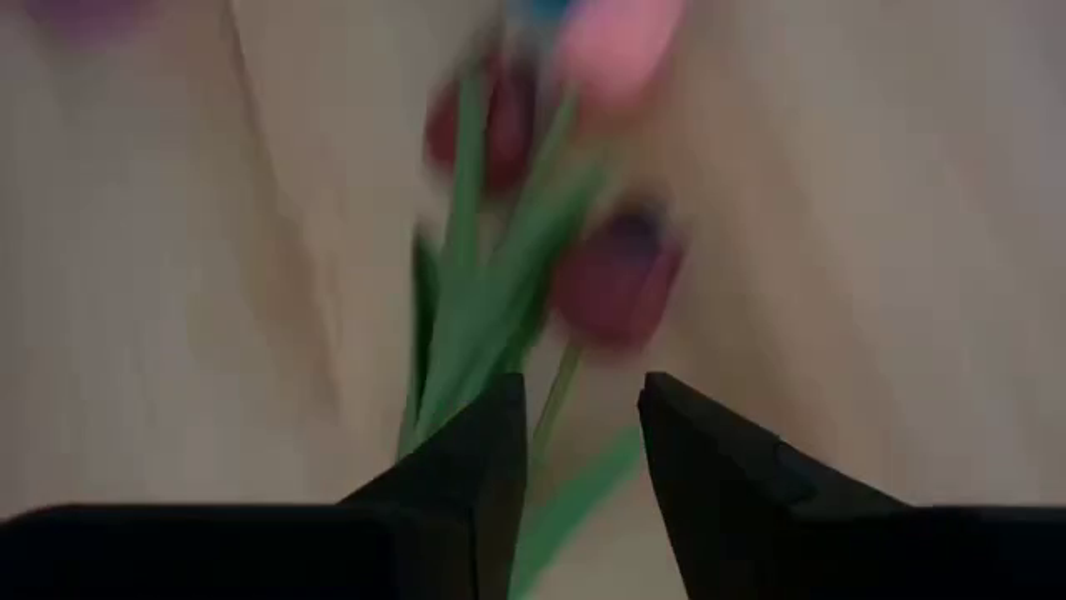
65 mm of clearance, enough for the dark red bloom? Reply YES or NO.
YES
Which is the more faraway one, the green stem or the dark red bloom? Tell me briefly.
The green stem is deeper.
